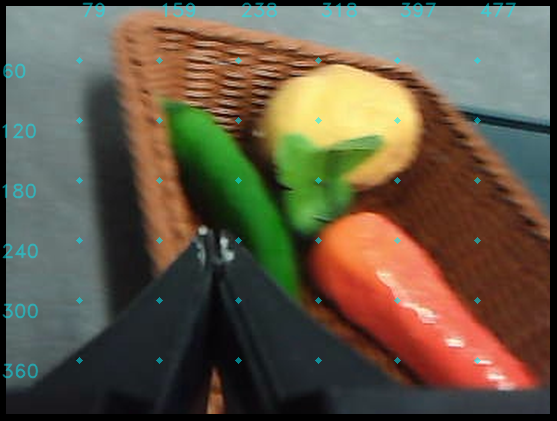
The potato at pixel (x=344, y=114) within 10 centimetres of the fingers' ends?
No
